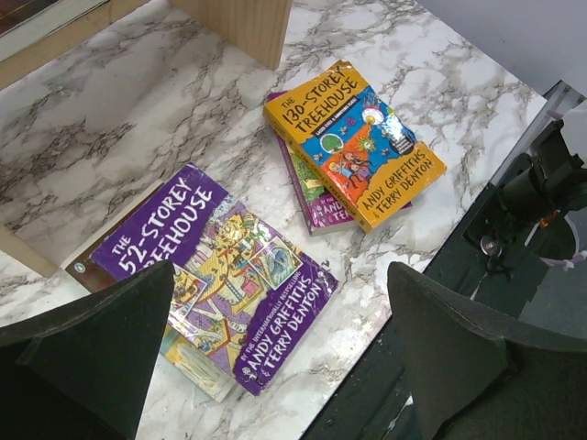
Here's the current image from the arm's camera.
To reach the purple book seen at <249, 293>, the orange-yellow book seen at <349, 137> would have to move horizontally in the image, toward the left.
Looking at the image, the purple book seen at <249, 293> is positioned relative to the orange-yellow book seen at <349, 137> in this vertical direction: down.
